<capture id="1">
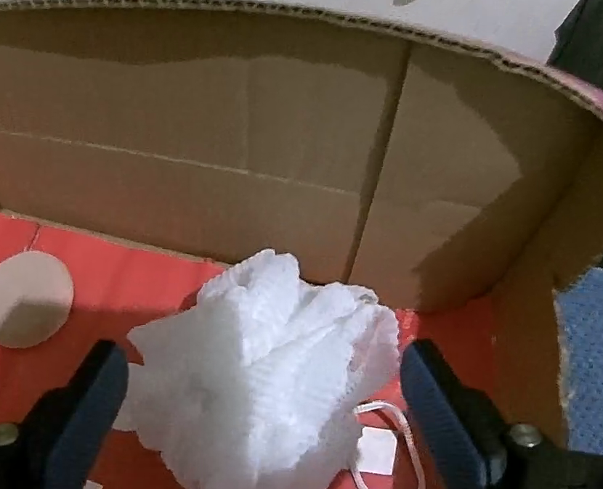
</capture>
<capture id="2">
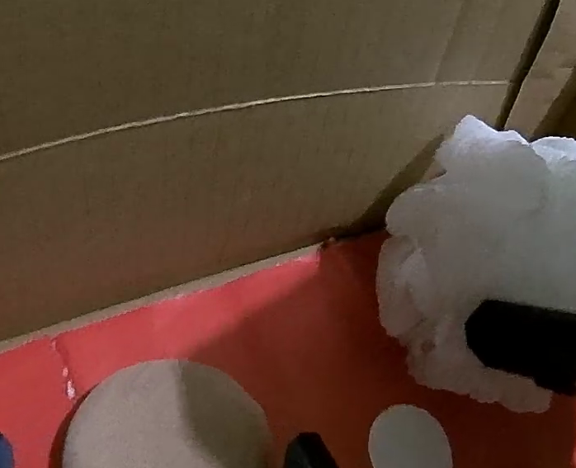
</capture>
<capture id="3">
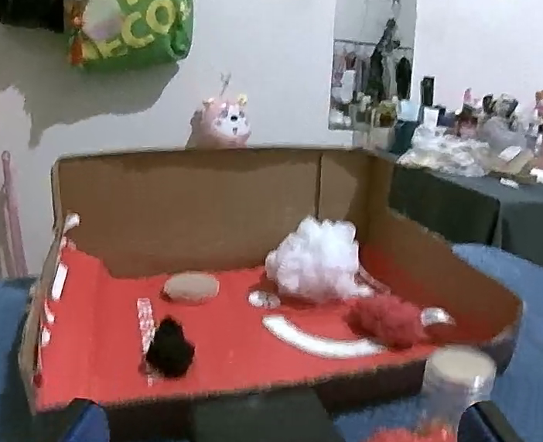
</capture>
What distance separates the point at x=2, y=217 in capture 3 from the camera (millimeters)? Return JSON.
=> {"estimate_mm": 1240}
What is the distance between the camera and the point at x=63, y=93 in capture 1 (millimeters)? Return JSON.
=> {"estimate_mm": 148}
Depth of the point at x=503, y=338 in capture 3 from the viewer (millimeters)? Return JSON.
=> {"estimate_mm": 325}
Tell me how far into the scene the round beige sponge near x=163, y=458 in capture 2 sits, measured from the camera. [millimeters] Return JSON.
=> {"estimate_mm": 114}
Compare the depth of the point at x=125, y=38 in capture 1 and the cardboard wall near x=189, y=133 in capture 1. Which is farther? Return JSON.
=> {"estimate": "cardboard wall near x=189, y=133 in capture 1"}
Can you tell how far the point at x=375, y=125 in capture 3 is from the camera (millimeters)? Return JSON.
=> {"estimate_mm": 1463}
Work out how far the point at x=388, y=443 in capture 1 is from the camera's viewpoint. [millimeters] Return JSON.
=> {"estimate_mm": 180}
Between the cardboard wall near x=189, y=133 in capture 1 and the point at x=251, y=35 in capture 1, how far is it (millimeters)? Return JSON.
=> {"estimate_mm": 49}
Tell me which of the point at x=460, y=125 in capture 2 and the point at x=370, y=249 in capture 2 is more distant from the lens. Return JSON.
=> {"estimate": "point at x=370, y=249 in capture 2"}
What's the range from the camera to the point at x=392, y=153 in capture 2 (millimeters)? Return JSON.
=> {"estimate_mm": 163}
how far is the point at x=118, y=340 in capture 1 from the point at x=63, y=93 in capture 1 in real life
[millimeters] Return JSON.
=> {"estimate_mm": 113}
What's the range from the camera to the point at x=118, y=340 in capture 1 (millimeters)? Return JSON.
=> {"estimate_mm": 192}
